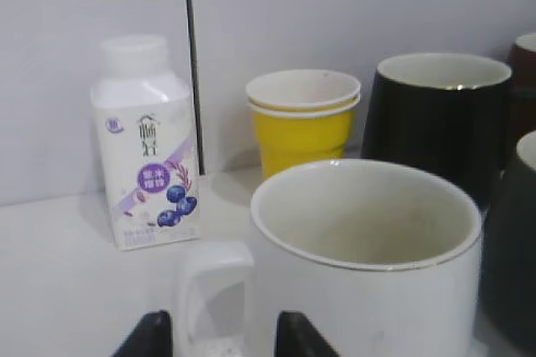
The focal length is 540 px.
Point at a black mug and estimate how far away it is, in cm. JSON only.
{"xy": [435, 121], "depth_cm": 32.8}
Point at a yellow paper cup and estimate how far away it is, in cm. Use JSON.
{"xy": [292, 138], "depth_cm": 32.7}
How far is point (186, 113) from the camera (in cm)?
31.1
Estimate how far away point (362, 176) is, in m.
0.231
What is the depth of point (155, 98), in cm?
30.3
